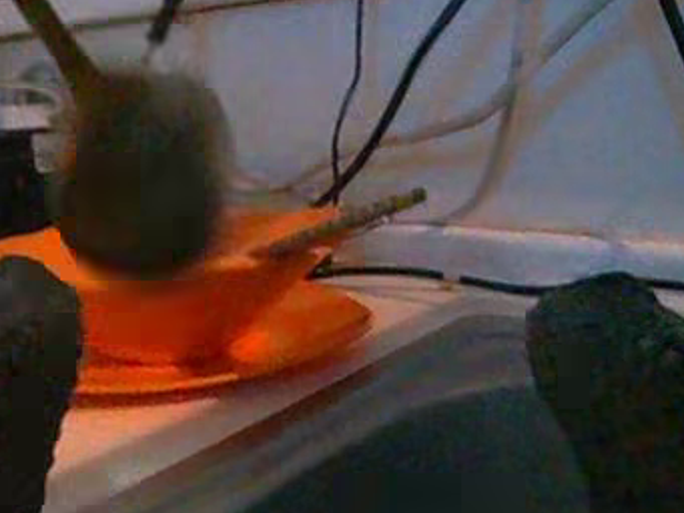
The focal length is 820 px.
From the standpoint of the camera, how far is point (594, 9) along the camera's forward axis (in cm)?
38.1

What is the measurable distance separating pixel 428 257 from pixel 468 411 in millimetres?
176

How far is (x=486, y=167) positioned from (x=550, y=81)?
0.214 feet

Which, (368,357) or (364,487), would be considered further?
(368,357)

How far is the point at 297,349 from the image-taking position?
0.39 metres

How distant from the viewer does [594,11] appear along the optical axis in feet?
1.25

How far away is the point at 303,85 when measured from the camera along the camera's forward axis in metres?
0.56

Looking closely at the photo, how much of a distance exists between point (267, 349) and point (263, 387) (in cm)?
2.9

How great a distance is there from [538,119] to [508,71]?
3.3cm

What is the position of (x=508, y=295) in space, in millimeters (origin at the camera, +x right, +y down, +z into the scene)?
(96, 23, 487)

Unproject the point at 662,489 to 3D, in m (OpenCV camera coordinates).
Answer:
(0.030, 0.022, 0.079)

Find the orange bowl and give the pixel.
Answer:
(171,299)

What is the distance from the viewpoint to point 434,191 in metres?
0.53

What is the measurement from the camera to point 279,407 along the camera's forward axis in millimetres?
352

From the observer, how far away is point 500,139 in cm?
48.9

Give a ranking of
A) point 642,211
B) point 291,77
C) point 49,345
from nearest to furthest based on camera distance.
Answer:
1. point 49,345
2. point 642,211
3. point 291,77

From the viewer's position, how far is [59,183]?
15.2cm

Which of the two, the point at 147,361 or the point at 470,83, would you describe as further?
the point at 470,83
